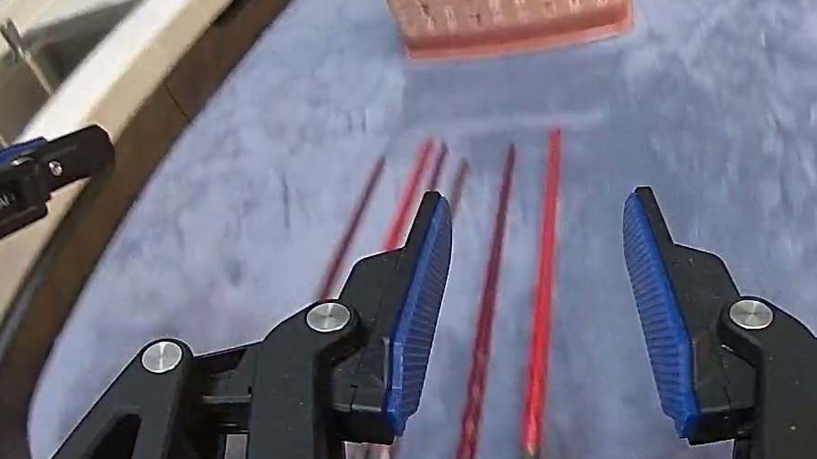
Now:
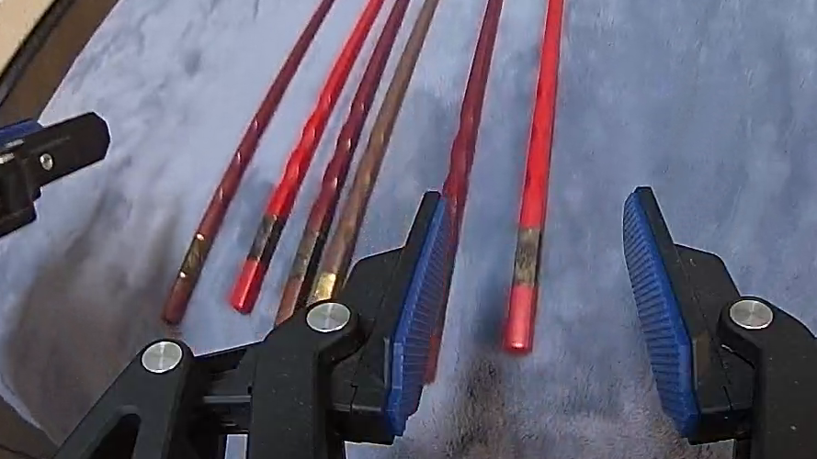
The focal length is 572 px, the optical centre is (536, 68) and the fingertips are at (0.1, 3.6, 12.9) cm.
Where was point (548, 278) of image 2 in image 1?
out of view
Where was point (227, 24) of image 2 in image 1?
[262, 236]
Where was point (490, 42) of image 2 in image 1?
[494, 283]
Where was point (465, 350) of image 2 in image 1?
out of view
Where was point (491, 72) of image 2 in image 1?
[496, 312]
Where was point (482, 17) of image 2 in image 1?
[487, 259]
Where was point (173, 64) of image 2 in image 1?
[216, 268]
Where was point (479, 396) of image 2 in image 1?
out of view
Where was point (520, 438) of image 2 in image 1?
out of view
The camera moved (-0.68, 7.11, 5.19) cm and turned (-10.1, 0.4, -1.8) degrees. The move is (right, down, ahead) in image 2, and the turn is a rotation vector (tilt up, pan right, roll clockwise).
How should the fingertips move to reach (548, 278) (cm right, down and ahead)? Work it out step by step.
In image 1: out of view, so can't triangulate
Depth by eye ~ 16.7 cm
Right of the camera ~ 0.4 cm
Down from the camera ~ 6.4 cm
Offset = (right, down, depth) - fingertips = (0.4, 6.4, 16.7) - (0.1, 3.6, 12.9) = (0.3, 2.8, 3.8) cm
Would the fingertips close on that exact spot? no
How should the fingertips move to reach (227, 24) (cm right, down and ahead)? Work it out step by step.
In image 1: (262, 236)
Lens distortion: too large to triangulate
Depth by eye ~ 30.2 cm
Right of the camera ~ -18.3 cm
Down from the camera ~ -2.6 cm
Offset = (right, down, depth) - fingertips = (-18.3, -2.6, 30.2) - (0.1, 3.6, 12.9) = (-18.4, -6.2, 17.3) cm
Would the fingertips close on that exact spot? no
